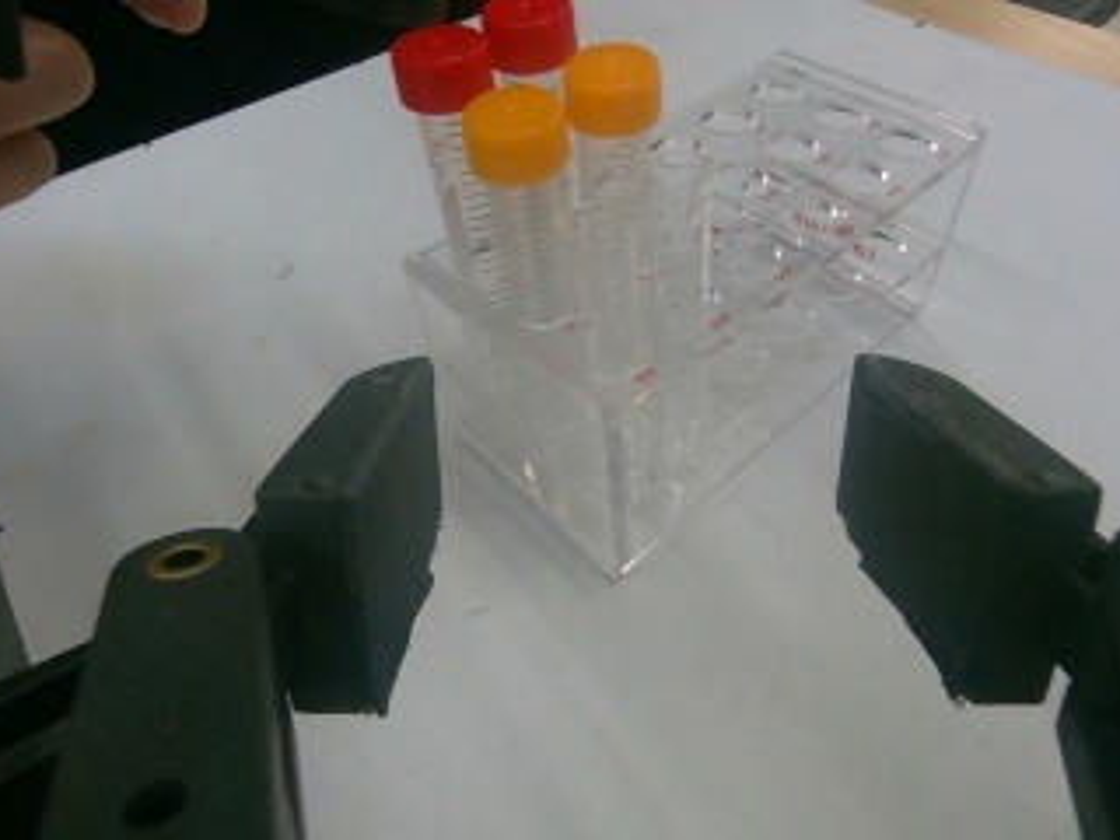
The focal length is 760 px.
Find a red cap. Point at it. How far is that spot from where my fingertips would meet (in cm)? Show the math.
Where the fingertips would meet: at (647, 464), depth: about 11.2 cm
Red cap: at (442, 54), depth: about 15.5 cm
Ahead = object depth - fingertip depth = 15.5 - 11.2 = 4.3 cm
Right of the fingertips: about -3.8 cm
Down from the fingertips: about -8.1 cm
Distance = sqrt(ahead^2 + right^2 + down^2) = sqrt(4.3^2 + (-3.8)^2 + (-8.1)^2) = 9.9 cm
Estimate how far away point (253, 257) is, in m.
0.325
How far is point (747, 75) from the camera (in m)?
0.256
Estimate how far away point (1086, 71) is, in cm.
41.4
